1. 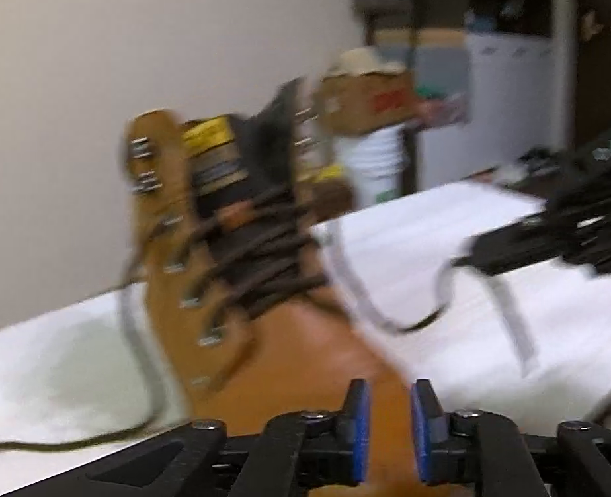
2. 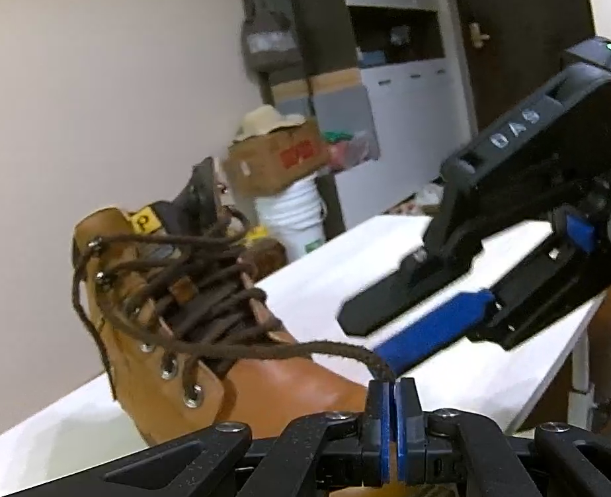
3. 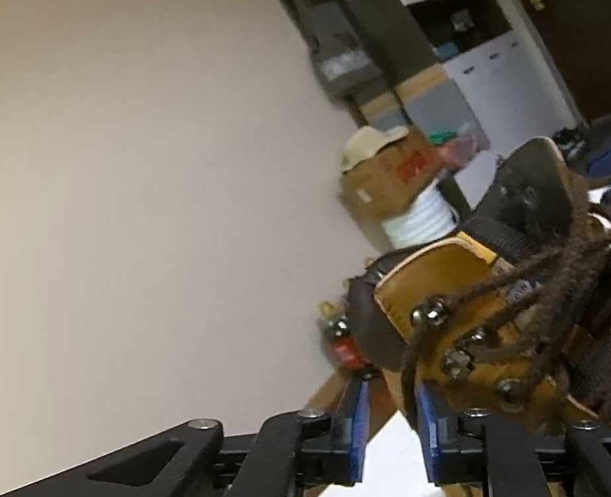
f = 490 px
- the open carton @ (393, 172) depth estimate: 2.13 m
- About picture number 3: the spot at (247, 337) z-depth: 2.00 m
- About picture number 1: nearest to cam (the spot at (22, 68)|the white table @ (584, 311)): the white table @ (584, 311)
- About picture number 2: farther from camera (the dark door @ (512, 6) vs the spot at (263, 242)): the dark door @ (512, 6)
